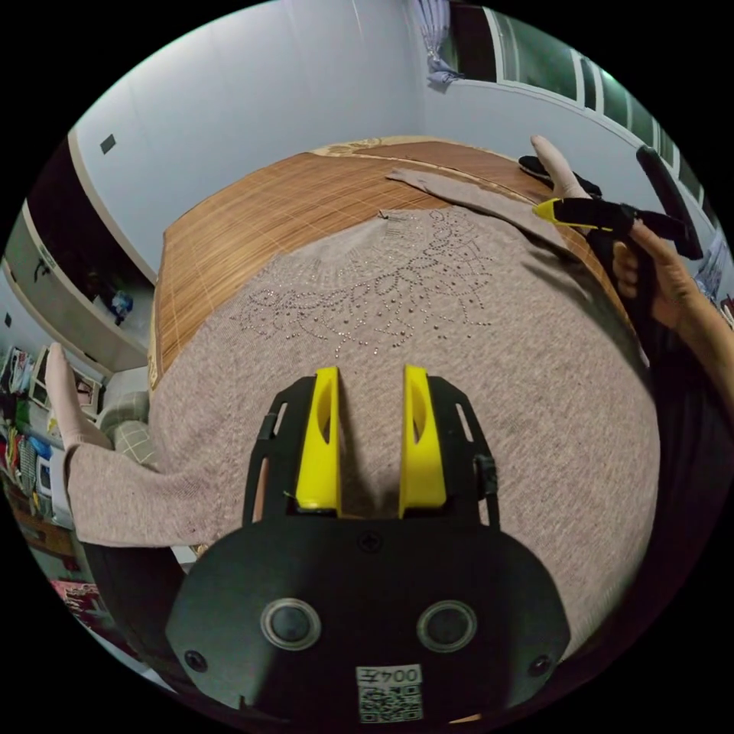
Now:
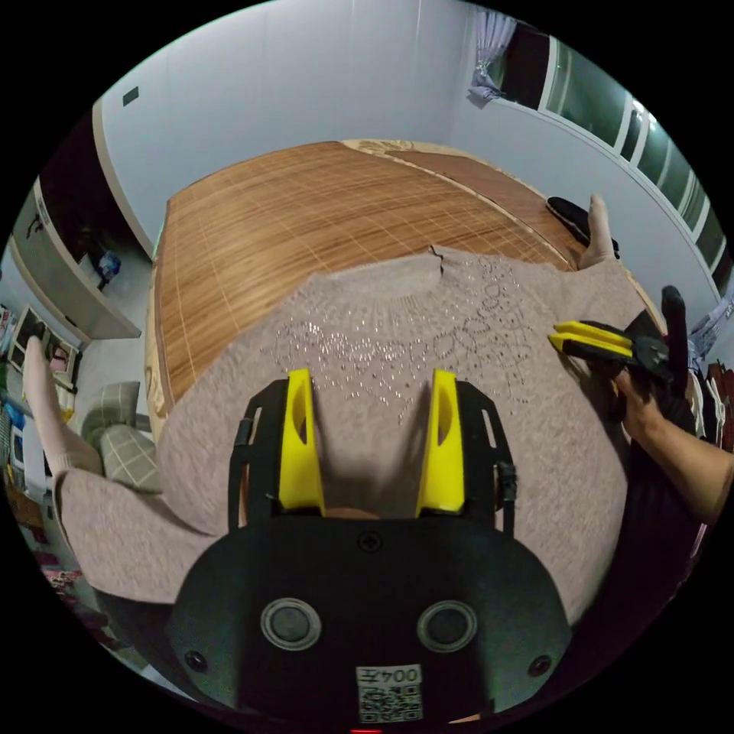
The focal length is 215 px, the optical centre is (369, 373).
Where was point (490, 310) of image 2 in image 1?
[438, 249]
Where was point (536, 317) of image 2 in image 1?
[497, 249]
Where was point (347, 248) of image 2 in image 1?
[304, 231]
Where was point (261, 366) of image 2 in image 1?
[228, 329]
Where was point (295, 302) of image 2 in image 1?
[260, 278]
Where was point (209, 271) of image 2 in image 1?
[196, 275]
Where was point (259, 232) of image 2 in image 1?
[235, 238]
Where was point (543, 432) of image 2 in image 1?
[516, 354]
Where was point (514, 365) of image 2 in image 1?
[471, 292]
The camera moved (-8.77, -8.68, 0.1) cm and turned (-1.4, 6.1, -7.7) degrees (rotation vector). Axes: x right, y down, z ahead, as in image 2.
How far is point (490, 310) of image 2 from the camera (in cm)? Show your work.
Match in image 1: (438, 249)
Lens distortion: too large to triangulate
Estimated depth ≈ 29.8 cm
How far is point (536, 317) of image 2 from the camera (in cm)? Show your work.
Match in image 1: (497, 249)
Lens distortion: too large to triangulate
Estimated depth ≈ 30.7 cm
